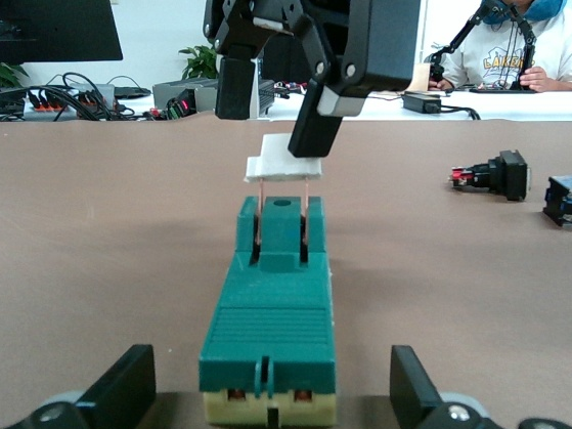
I want to know how far the point at (80, 310) is from the dark green load switch seen at (270, 320). (in cm)
It's about 11.2 cm.
Looking at this photo, what's the depth of the dark green load switch seen at (270, 320)? (in cm)
That's 13.8 cm.
How far apart are the point at (379, 291) and the point at (26, 240) in real space, point to point? (in cm)
23.3 cm or so.
What distance separates the point at (26, 127) from the camera? (in cm)
I'd estimate 66.6 cm.
Compare the depth of the point at (37, 365) and the point at (80, 310). Which is farther?
The more distant is the point at (80, 310).
Which one is closer up, the point at (379, 291) or the point at (563, 136)?
The point at (379, 291) is nearer.
Do you think the point at (295, 29) or the point at (26, 240) is closer to the camera?
The nearer one is the point at (295, 29).
